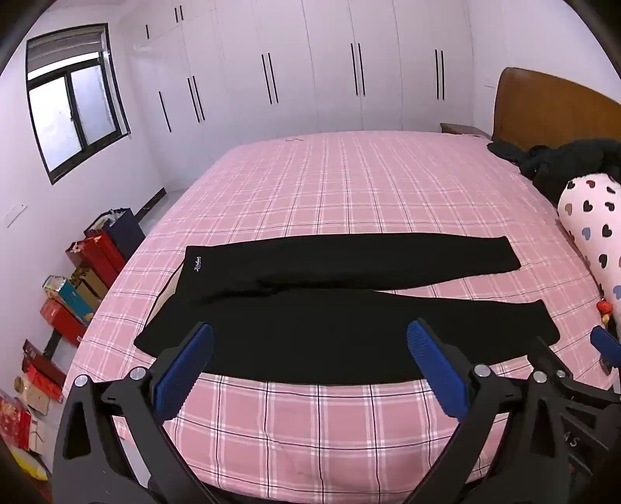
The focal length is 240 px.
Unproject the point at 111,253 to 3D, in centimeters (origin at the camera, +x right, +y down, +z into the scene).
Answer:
(-142.6, 1.3, 127.3)

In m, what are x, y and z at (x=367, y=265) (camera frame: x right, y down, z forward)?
(0.122, 0.030, 0.502)

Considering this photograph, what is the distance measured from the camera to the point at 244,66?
1.576 meters

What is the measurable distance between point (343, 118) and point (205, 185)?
57.32 inches

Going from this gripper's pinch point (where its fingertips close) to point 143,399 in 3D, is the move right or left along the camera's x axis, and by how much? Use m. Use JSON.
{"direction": "left", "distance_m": 0.053}

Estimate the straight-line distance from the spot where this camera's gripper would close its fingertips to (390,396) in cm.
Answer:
28.7

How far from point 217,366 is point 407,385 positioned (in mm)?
323

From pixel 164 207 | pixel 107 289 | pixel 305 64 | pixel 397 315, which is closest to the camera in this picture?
pixel 397 315

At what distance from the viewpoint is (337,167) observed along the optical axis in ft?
3.093

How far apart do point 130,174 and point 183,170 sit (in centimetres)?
61.9

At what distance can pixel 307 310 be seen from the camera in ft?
1.436

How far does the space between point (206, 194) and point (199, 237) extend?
336mm

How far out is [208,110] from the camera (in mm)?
1858

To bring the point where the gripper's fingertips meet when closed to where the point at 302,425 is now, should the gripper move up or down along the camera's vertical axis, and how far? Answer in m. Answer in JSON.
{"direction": "down", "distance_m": 0.225}

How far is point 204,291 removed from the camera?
0.490 metres

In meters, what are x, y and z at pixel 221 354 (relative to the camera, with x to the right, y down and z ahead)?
(-0.161, 0.185, 0.383)

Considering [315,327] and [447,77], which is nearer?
[315,327]

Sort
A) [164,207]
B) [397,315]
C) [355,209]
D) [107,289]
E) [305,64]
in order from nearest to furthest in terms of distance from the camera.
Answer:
[397,315] < [355,209] < [107,289] < [305,64] < [164,207]

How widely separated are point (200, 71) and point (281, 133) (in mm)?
1054

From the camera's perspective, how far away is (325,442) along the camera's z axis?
265mm

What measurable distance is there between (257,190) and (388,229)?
523mm

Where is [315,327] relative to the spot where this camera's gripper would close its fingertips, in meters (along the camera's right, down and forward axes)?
(0.009, 0.099, 0.279)

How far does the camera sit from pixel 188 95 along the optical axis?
174.2 centimetres

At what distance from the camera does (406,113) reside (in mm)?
1770

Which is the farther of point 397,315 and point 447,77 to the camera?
point 447,77

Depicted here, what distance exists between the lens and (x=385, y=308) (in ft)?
1.376

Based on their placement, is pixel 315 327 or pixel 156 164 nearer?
pixel 315 327
